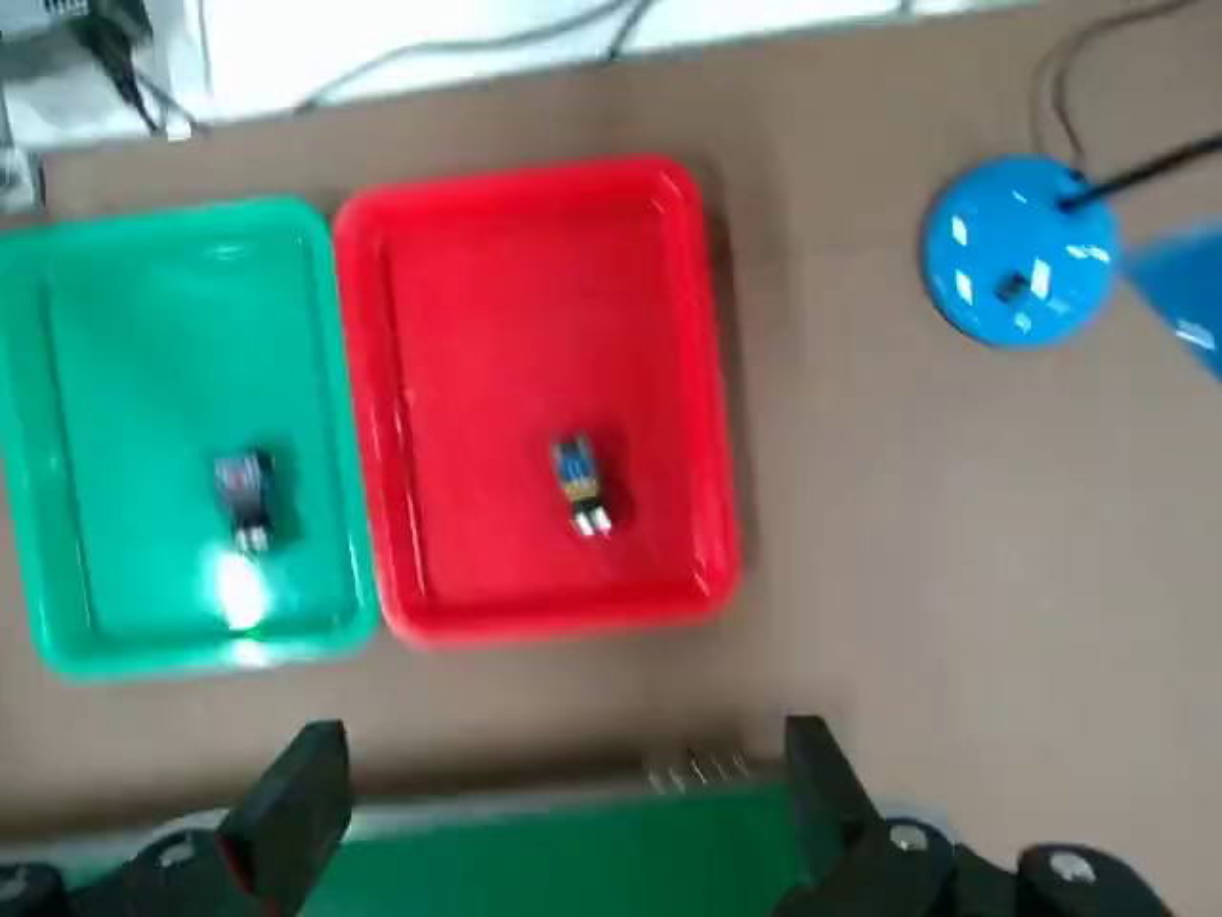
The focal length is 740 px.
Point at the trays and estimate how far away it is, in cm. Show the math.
Pixel: (697, 381)
Edge pixels: (512, 170), (566, 633)
Size in the image = sqrt((566 - 512)^2 + (633 - 170)^2) = 466 px
Physical size ≈ 33.4 cm
Distance from the camera = focal length * physical size / size in the image = 740 * 33.4 / 466 = 53.0 cm
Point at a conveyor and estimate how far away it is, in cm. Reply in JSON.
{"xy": [575, 851], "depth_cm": 50.6}
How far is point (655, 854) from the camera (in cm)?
50.5
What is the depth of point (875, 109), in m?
0.545
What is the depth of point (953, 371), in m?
0.554
